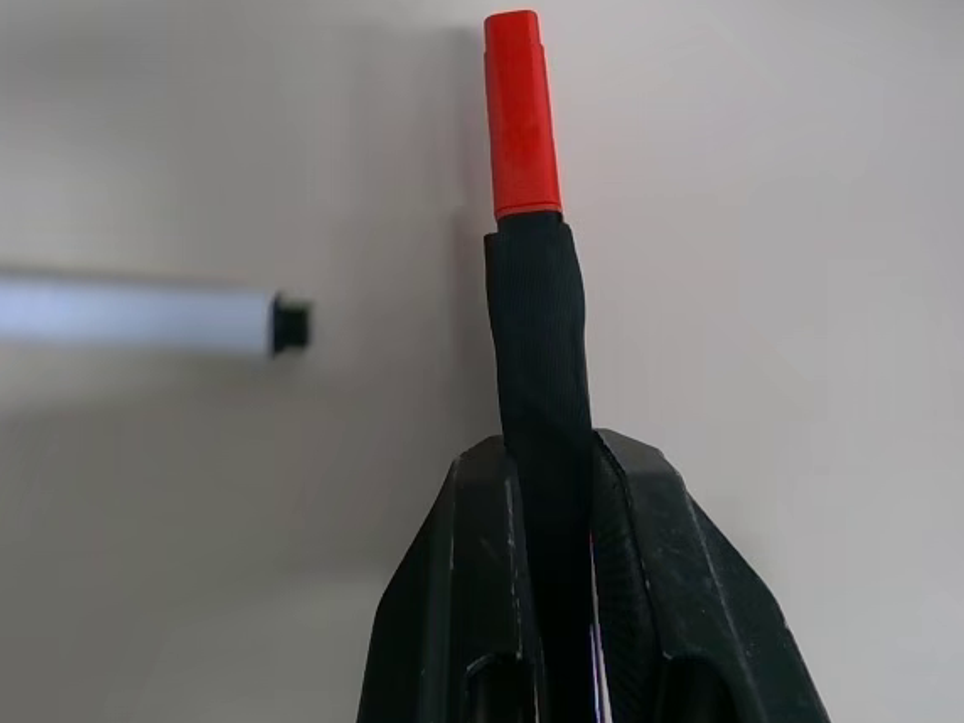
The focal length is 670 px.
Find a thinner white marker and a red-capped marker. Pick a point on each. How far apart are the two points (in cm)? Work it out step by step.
Thinner white marker: at (122, 307), depth ~ 9.7 cm
Red-capped marker: at (531, 277), depth ~ 9.6 cm
Offset in the image plane ~ 6.0 cm
Depth offset = 9.7 - 9.6 = 0.1 cm
Total distance = sqrt(offset in the image plane**2 + depth offset**2) = sqrt(6.0**2 + 0.1**2) = 6.0 cm
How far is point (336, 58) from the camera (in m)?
0.107
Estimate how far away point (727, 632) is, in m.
0.060
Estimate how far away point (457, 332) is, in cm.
10.1
